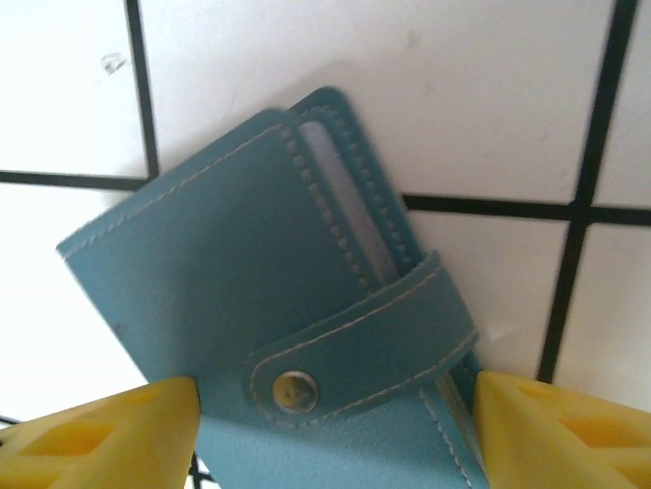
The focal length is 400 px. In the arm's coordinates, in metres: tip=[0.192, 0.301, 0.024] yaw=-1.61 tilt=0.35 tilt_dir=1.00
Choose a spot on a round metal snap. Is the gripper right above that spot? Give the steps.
Round metal snap: at (295, 390)
Going straight down, the gripper lands at: (334, 397)
Offset right in the picture ≈ -0.005 m
Offset up in the picture ≈ 0.009 m
Picture right, in the arm's axes = (cos(yaw), sin(yaw)) = (cos(-1.61), sin(-1.61)) = (-0.039, -0.999)
Picture up, in the arm's axes = (-sin(yaw), cos(yaw)) = (0.999, -0.039)
Move = offset right · picture right + offset up · picture up = -0.005 · (-0.039, -0.999) + 0.009 · (0.999, -0.039) = (0.009, 0.005) m
New position = tip + move = (0.192, 0.301) + (0.009, 0.005) = (0.201, 0.306) m
Length of the move = √(0.009² + 0.005²) = 0.010 m
Lined up (within 0.02 m)? 0.010 < 0.02, so yes
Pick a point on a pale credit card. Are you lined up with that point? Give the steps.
Pale credit card: at (351, 199)
Going straight down, the gripper lands at: (334, 397)
Offset right in the picture ≈ 0.004 m
Offset up in the picture ≈ 0.046 m
Picture right, in the arm's axes = (cos(yaw), sin(yaw)) = (cos(-1.61), sin(-1.61)) = (-0.039, -0.999)
Picture up, in the arm's axes = (-sin(yaw), cos(yaw)) = (0.999, -0.039)
Move = offset right · picture right + offset up · picture up = 0.004 · (-0.039, -0.999) + 0.046 · (0.999, -0.039) = (0.046, -0.006) m
New position = tip + move = (0.192, 0.301) + (0.046, -0.006) = (0.238, 0.295) m
Length of the move = √(0.046² + (-0.006)²) = 0.046 m
Lined up (within 0.02 m)? 0.046 ≥ 0.02, so no
